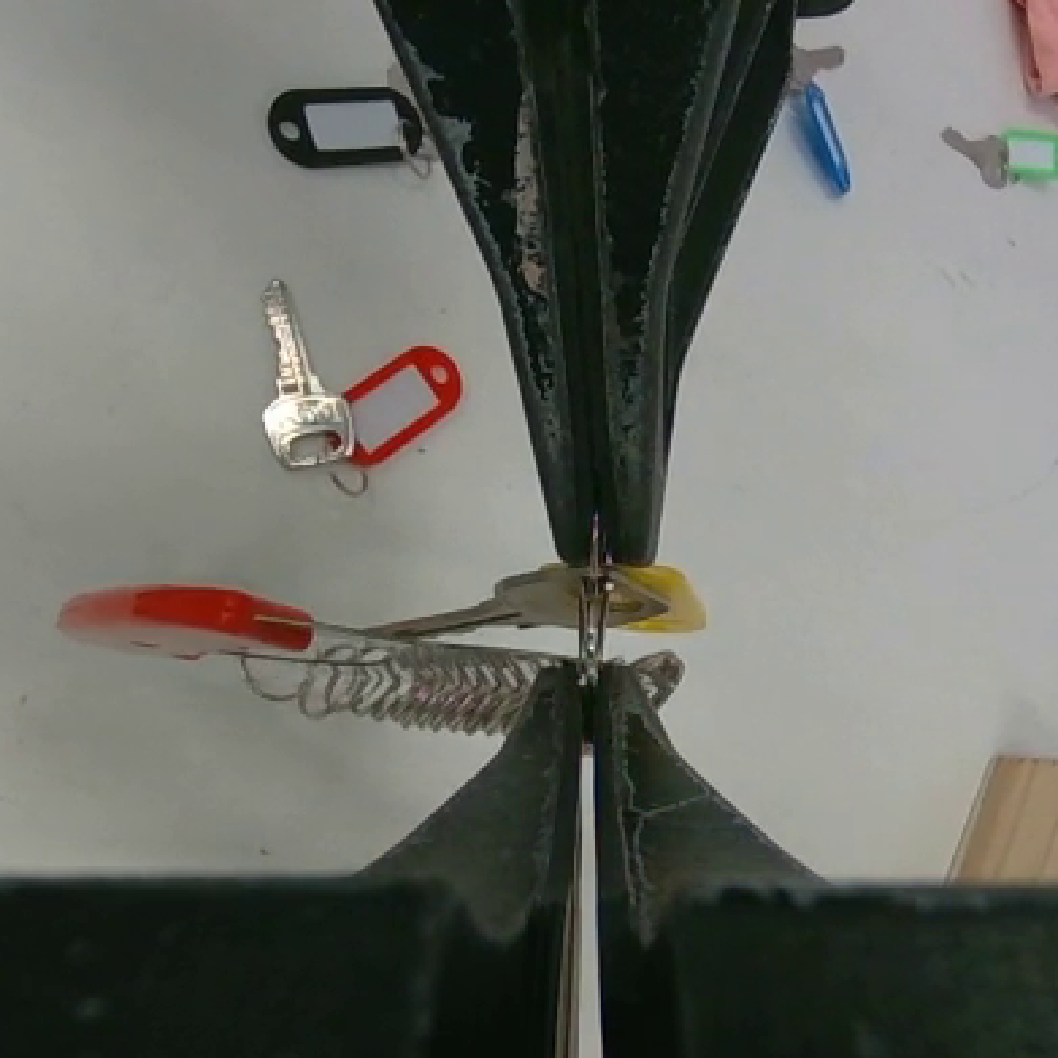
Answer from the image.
For the red-tagged key at (x=409, y=393), is its width over 46 millimetres?
Nope.
